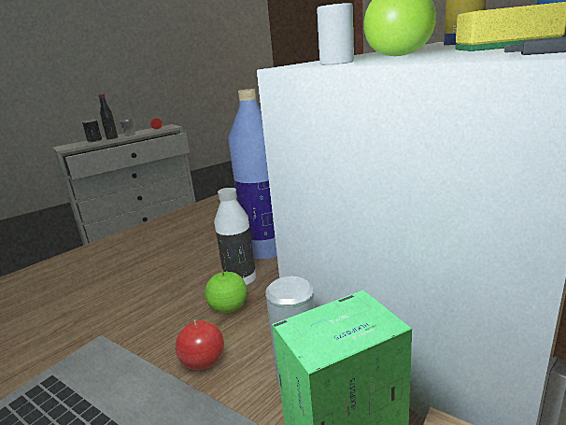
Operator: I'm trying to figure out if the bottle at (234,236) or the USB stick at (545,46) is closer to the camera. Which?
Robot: the USB stick
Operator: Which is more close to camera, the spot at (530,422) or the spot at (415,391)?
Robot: the spot at (530,422)
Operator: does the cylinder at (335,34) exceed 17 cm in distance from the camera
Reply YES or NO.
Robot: YES
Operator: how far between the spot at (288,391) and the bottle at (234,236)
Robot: approx. 35.2 cm
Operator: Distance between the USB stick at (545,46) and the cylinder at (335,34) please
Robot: approx. 18.2 cm
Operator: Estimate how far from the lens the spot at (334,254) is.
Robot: approx. 45.3 cm
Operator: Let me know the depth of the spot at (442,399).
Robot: approx. 40.9 cm
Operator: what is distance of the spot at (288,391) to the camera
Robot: approx. 34.6 cm
